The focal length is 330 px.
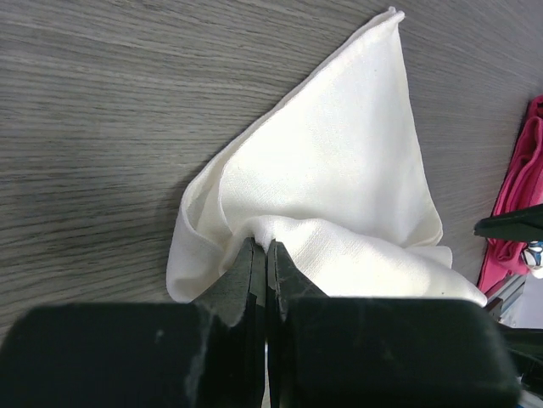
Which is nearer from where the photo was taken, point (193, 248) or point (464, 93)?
point (193, 248)

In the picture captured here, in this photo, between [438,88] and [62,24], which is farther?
[438,88]

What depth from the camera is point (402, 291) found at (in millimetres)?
206

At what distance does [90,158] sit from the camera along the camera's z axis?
115 millimetres

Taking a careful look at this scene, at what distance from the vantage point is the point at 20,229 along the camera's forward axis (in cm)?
10.6

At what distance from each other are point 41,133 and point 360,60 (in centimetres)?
16.5

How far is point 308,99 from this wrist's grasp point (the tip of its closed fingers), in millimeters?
82

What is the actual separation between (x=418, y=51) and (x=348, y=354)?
0.26m

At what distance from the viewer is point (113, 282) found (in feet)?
0.42

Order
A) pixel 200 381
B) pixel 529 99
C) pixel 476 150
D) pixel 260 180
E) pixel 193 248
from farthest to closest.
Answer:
pixel 529 99 → pixel 476 150 → pixel 260 180 → pixel 193 248 → pixel 200 381

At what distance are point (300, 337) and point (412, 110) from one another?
0.837 ft

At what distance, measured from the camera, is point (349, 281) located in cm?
18.1

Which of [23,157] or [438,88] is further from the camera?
[438,88]

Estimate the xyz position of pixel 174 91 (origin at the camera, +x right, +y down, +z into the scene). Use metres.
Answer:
(-0.038, -0.044, 0.129)

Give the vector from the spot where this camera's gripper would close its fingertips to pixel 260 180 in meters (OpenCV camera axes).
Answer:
(-0.003, -0.031, 0.016)

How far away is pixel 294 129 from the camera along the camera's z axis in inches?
6.82

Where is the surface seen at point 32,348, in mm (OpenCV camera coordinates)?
(-22, 13, 31)

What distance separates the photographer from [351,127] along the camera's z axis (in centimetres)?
20.2

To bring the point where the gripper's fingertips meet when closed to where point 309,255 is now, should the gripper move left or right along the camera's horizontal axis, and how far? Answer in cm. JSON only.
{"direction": "right", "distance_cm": 2.2}

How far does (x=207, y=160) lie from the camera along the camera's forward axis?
0.476ft

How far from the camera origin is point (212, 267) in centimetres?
14.6

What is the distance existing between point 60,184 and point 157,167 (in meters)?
0.03

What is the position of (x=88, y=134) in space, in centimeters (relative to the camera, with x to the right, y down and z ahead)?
(-6.3, -2.4, 11.3)

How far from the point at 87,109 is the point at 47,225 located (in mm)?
41

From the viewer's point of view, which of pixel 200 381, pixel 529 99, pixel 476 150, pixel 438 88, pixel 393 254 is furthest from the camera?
pixel 529 99

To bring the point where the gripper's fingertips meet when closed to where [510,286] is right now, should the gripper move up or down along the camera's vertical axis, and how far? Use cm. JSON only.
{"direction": "down", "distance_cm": 12.8}

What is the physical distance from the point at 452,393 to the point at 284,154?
0.15 m
